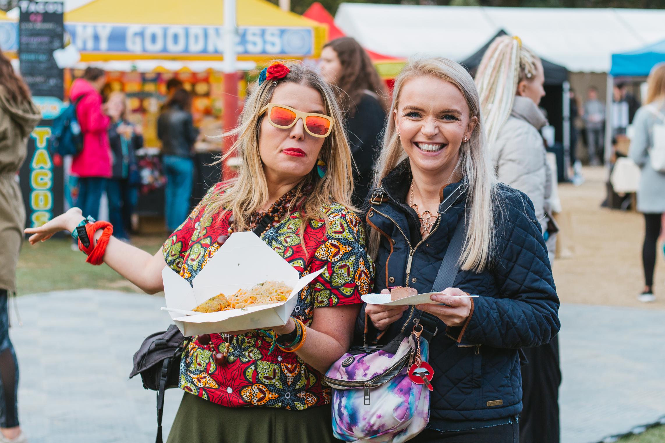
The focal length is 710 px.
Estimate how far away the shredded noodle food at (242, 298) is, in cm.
185.4
